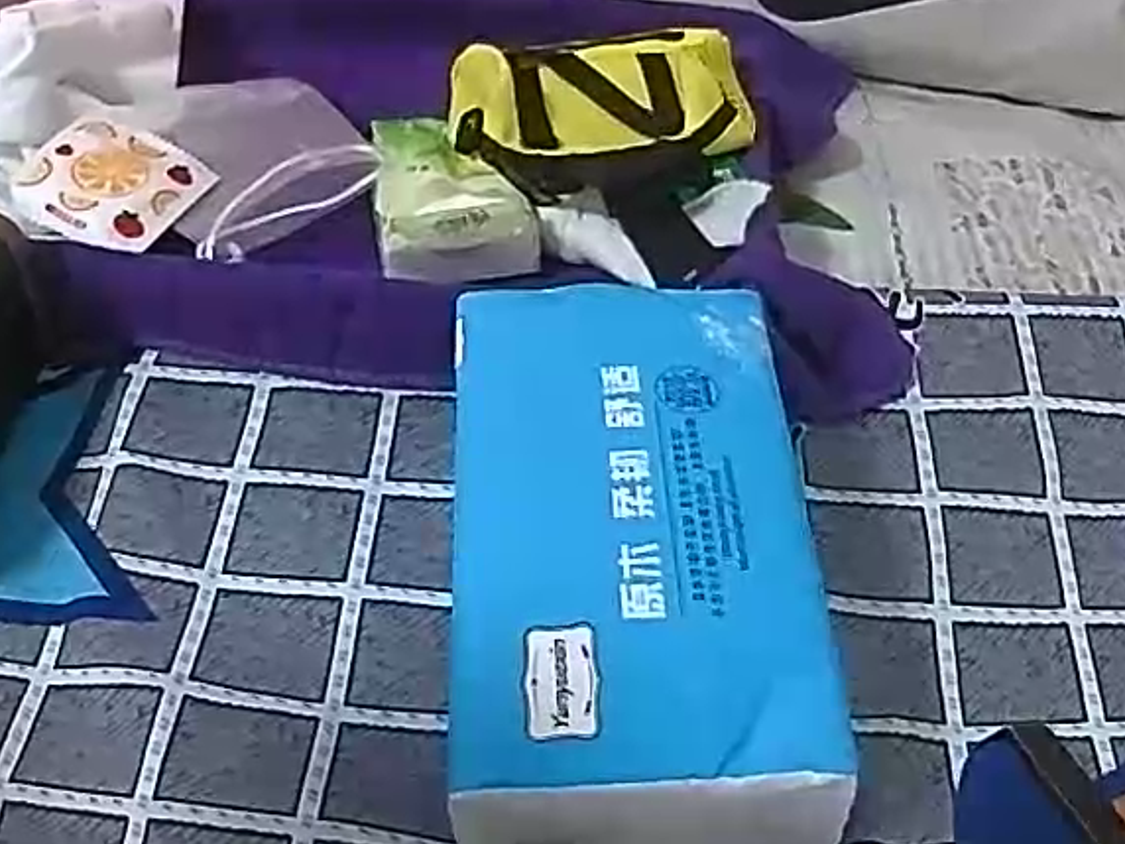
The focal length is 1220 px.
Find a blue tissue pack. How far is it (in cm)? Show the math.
Position in the image: (644, 644)
Edge pixels: (453, 588), (820, 581)
Size in the image = sqrt((820 - 453)**2 + (588 - 581)**2) = 367 px
Real size ~ 8.4 cm
Depth = focal length * real size / size in the image = 1220 * 8.4 / 367 = 27.9 cm
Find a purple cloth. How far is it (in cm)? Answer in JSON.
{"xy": [372, 40], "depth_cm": 53.9}
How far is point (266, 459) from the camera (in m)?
0.379
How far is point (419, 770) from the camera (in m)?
0.301
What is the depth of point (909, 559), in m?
0.335
